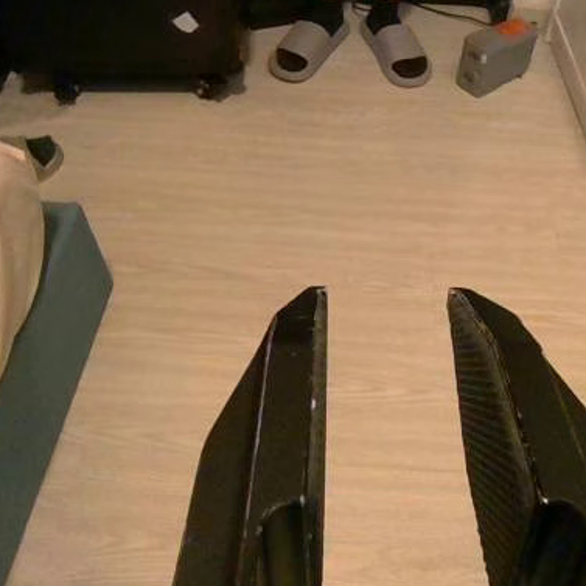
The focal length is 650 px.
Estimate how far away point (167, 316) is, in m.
1.006
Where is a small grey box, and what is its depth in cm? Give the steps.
Position in the image: (498, 50)
Edge pixels: (457, 74), (537, 34)
Size in the image = sqrt((537 - 457)**2 + (74 - 34)**2) = 89 px
Actual size ~ 19.4 cm
Distance from the camera = focal length * actual size / size in the image = 650 * 19.4 / 89 = 141.7 cm
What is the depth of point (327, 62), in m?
1.490
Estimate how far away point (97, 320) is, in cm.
98.3
